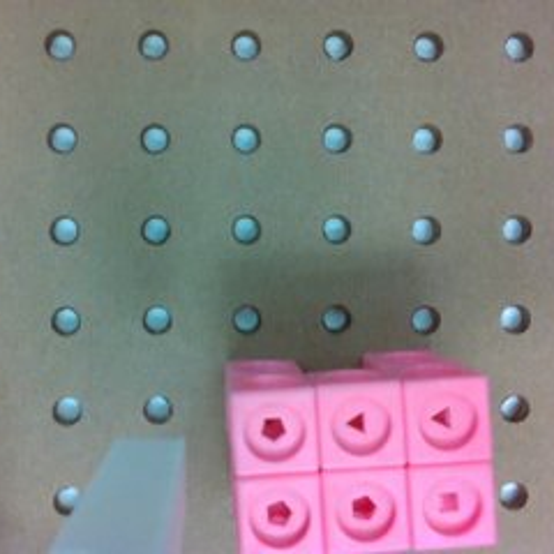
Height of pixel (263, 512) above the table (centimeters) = 4.0
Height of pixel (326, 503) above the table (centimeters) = 4.0
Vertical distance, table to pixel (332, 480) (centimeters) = 4.0
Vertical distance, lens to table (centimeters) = 19.8
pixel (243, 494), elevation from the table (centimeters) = 3.9
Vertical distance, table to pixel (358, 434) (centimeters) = 3.8
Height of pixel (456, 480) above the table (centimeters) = 3.9
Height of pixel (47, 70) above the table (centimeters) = 0.0
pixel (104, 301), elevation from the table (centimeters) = 0.0
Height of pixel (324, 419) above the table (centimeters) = 4.0
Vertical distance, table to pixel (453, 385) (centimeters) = 4.0
